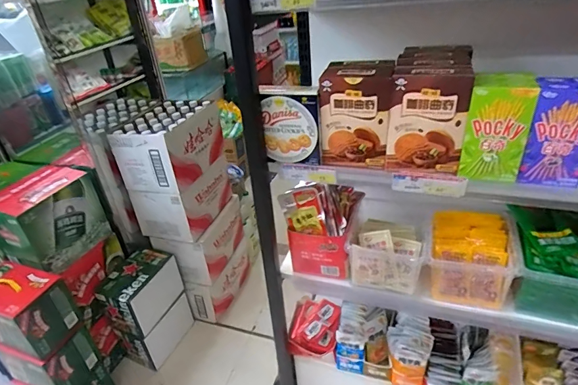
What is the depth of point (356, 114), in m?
0.625
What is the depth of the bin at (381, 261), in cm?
84.6
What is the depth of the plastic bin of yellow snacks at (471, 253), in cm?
80.0
